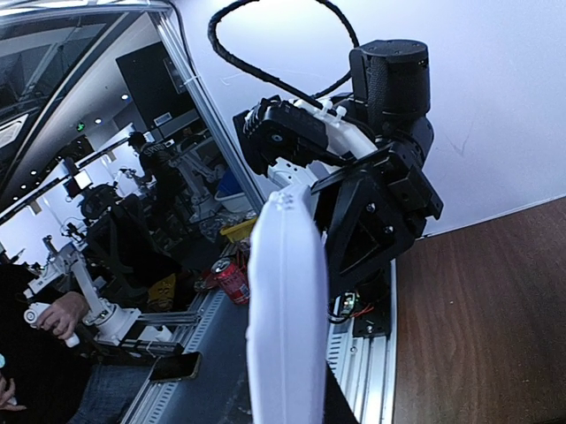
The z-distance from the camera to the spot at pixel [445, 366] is 36.1 cm.
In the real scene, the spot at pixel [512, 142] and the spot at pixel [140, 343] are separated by 106.4 cm, point to point.
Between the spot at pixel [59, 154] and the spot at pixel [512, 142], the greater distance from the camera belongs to the spot at pixel [59, 154].
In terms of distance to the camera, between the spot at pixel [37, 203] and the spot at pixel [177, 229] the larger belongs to the spot at pixel [177, 229].
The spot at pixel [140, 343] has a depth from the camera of 71.9 cm.
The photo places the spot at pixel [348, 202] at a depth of 18.4 cm.
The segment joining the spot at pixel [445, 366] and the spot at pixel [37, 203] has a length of 369.3 cm.
